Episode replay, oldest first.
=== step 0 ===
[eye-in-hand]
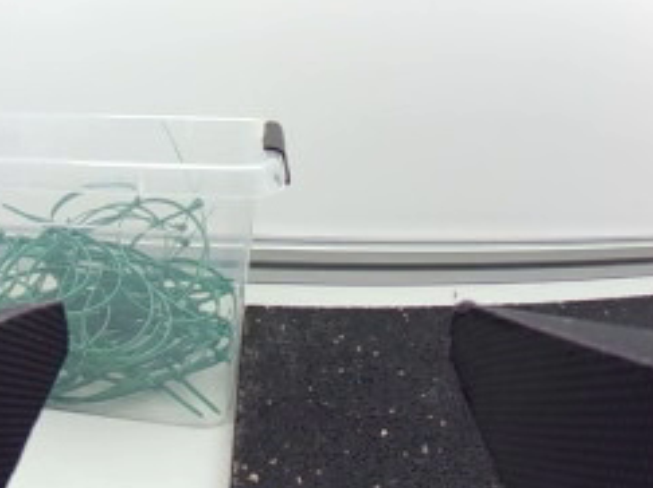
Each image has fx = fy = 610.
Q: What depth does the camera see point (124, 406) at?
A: Approx. 36.9 centimeters.
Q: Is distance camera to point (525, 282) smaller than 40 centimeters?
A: No.
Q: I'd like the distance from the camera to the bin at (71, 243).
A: Approx. 31.7 centimeters.
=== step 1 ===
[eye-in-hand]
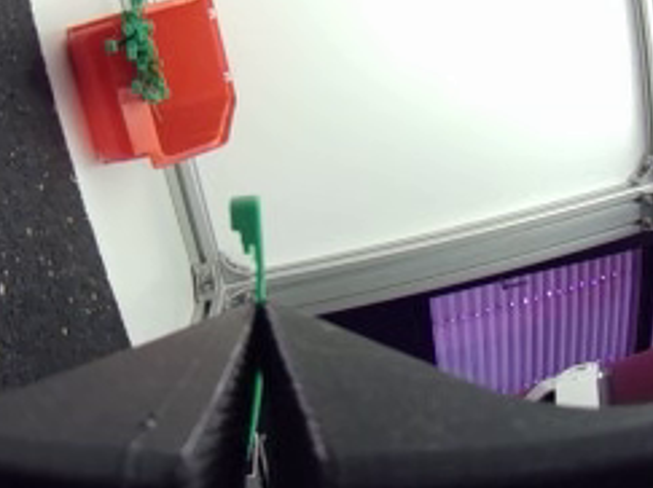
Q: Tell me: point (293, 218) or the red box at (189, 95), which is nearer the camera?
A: The red box at (189, 95).
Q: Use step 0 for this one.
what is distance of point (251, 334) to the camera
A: Approx. 47.9 centimeters.
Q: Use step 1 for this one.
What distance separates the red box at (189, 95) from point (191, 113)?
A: Approx. 4.8 centimeters.
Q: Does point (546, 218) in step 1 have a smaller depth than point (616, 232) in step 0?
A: No.
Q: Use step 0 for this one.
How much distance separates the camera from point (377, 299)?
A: Approx. 58.7 centimeters.
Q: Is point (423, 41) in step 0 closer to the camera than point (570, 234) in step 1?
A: Yes.
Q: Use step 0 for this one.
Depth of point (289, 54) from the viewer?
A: Approx. 58.6 centimeters.
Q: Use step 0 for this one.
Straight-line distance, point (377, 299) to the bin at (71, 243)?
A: Approx. 33.4 centimeters.
